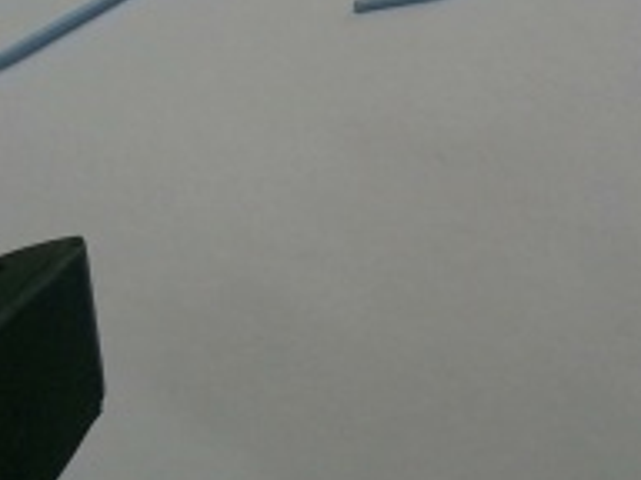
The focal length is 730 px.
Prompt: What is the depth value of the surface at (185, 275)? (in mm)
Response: 216

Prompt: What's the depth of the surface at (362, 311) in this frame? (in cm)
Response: 20.1

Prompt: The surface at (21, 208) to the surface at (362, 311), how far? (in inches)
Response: 4.6

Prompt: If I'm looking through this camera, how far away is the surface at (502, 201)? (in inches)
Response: 8.4

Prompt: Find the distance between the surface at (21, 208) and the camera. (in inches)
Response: 9.4

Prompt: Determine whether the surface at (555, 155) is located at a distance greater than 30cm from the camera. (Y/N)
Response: N

